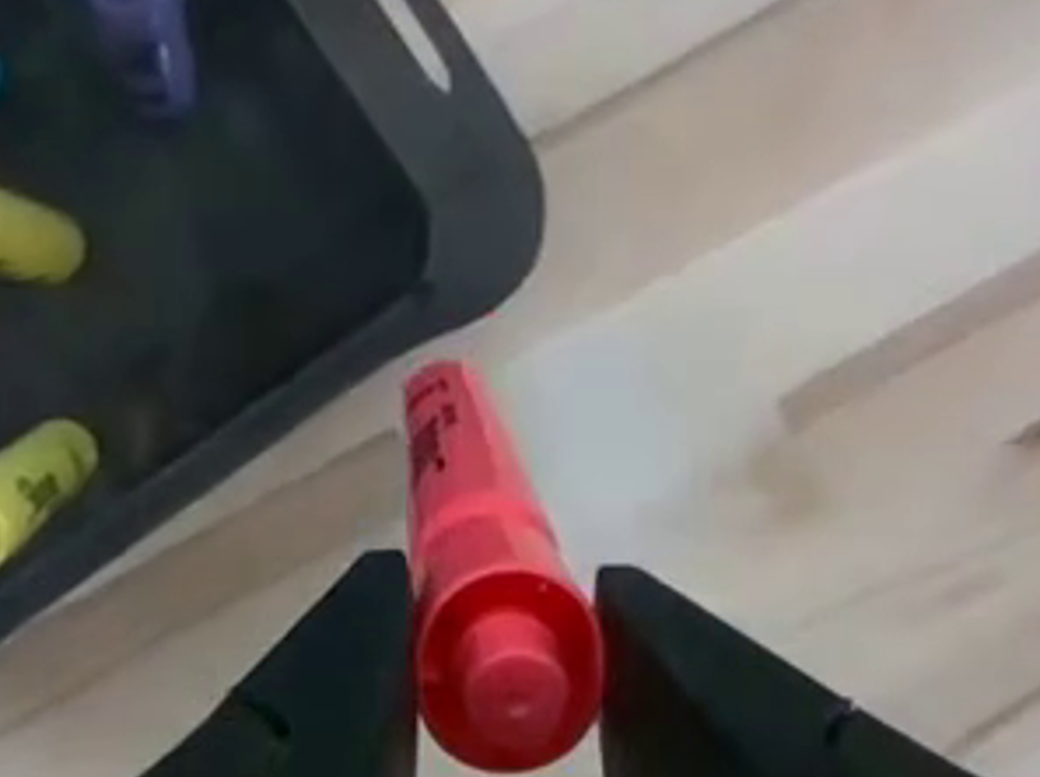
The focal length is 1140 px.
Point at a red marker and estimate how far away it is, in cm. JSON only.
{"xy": [481, 561], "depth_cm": 10.1}
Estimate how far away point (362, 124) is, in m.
0.29
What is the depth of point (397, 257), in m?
0.30
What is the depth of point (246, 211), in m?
0.29
